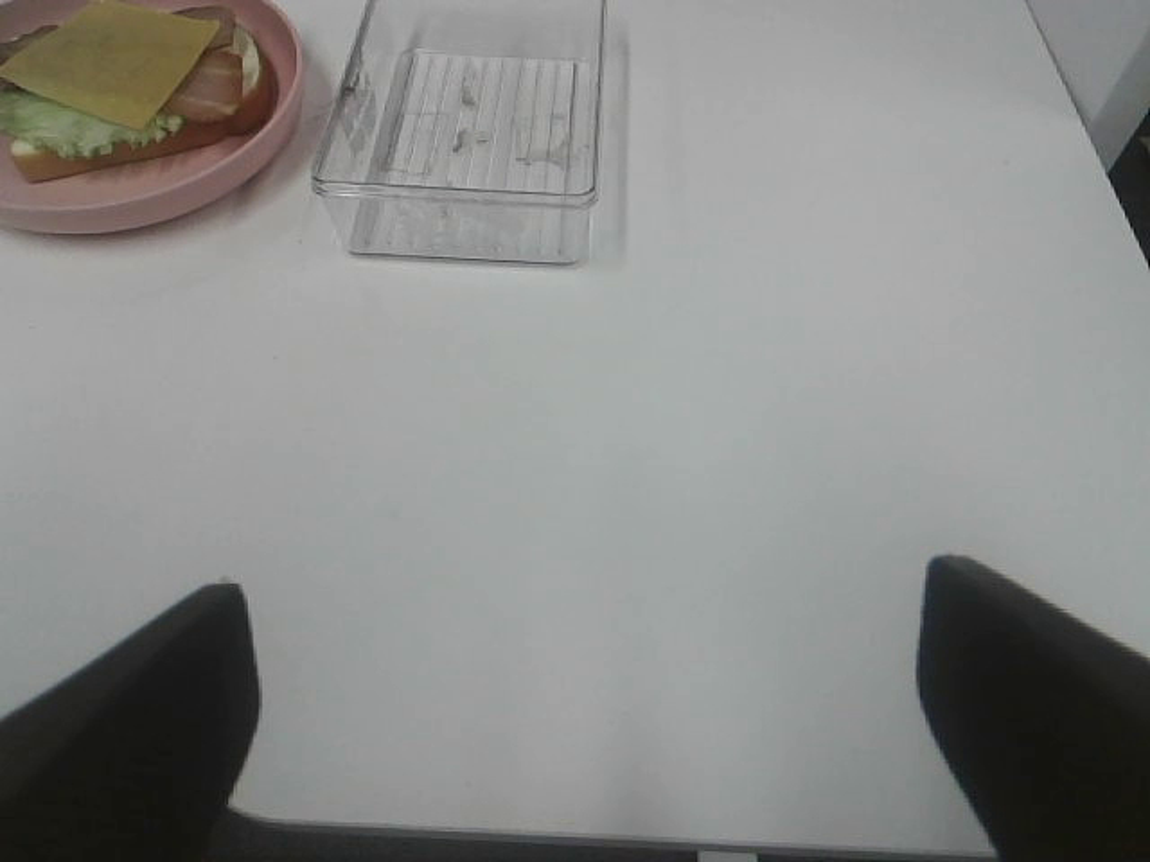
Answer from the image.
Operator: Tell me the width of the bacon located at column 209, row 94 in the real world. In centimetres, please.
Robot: ~2.9 centimetres
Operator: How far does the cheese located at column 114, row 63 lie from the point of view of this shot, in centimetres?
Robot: ~48.1 centimetres
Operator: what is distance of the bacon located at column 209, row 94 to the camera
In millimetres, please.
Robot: ~478 millimetres
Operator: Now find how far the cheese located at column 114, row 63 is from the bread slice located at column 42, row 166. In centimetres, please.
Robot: ~6.8 centimetres
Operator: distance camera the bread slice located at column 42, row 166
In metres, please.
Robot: ~0.462 metres
